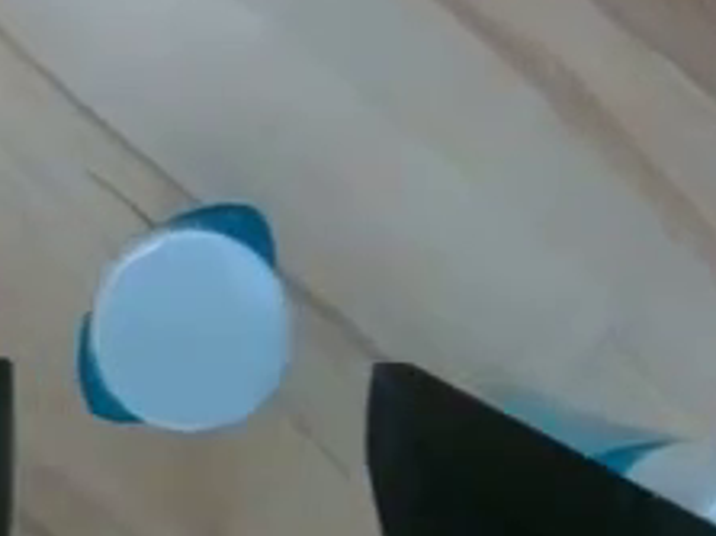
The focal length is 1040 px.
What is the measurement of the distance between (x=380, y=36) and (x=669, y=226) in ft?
0.219

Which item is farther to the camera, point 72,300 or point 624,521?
point 72,300

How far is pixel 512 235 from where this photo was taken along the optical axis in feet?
0.710

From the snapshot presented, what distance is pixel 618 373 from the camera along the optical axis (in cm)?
22.1

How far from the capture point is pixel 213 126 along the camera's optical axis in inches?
8.04

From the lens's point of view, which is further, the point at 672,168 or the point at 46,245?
the point at 672,168

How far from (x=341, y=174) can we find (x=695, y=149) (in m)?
0.068

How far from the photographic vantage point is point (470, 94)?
21.4 centimetres

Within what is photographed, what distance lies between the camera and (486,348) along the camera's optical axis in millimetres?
216

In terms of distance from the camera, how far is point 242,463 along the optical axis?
20.8 centimetres

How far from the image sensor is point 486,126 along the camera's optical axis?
215 millimetres

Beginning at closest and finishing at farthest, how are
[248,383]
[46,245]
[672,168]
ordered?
[248,383], [46,245], [672,168]

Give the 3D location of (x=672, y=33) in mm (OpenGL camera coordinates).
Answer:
(59, 46, -221)

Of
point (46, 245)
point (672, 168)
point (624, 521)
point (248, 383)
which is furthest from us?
point (672, 168)

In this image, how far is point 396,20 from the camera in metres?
0.210

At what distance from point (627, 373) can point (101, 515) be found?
10.6cm

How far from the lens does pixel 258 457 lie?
20.8 cm

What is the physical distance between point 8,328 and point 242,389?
9.6 cm

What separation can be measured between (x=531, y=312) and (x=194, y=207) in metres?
0.069

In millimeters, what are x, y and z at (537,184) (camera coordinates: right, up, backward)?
(33, 17, -217)

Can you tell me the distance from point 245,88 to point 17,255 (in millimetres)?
56

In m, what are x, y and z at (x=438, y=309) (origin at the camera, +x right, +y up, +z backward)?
(0.014, -0.008, -0.214)

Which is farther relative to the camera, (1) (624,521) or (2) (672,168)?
(2) (672,168)
